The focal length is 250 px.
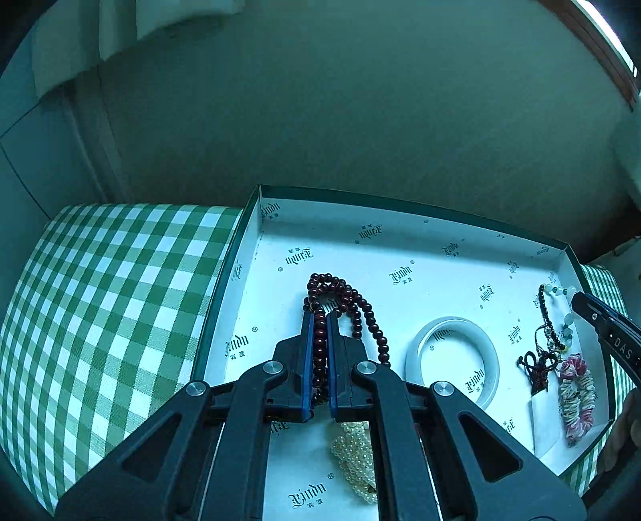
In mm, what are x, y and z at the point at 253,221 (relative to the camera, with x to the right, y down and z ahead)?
(-44, -25, 155)

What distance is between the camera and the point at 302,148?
1.281ft

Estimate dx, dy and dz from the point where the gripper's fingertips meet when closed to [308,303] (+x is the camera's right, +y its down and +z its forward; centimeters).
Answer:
(-0.7, -1.0, 0.7)

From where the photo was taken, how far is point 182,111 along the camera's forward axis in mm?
326

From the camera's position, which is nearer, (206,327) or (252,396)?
(252,396)

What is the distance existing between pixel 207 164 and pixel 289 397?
47.6cm

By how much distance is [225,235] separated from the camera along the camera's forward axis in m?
0.172

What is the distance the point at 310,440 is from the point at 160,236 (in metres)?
0.177

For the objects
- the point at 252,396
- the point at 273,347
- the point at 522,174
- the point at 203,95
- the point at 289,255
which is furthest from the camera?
the point at 522,174

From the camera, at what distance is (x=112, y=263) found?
0.475ft

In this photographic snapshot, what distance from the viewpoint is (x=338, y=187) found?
0.454 m

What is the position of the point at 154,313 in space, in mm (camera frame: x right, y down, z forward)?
(-107, 34, 128)

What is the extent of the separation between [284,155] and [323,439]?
41.6 cm

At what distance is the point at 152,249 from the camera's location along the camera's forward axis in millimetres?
158

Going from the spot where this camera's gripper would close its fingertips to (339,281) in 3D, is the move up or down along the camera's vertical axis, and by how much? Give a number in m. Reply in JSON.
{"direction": "up", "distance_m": 0.022}

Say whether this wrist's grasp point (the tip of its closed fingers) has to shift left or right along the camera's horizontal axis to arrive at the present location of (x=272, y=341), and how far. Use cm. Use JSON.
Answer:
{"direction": "left", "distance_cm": 2.6}

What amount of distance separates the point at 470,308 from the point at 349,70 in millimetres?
336

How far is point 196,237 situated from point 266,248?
0.186ft

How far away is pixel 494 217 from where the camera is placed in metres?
0.448

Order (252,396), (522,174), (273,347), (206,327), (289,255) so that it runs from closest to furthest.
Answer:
(252,396) < (206,327) < (273,347) < (289,255) < (522,174)

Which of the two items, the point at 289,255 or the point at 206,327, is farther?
the point at 289,255

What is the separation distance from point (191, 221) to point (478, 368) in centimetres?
23.7

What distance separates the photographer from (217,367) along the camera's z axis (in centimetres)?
10.5

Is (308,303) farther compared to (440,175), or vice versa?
(440,175)

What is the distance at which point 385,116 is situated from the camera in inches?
12.90

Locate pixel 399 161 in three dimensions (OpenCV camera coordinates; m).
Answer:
(0.137, -0.172, 0.391)

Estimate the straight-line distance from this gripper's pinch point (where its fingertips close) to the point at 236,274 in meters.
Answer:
0.054
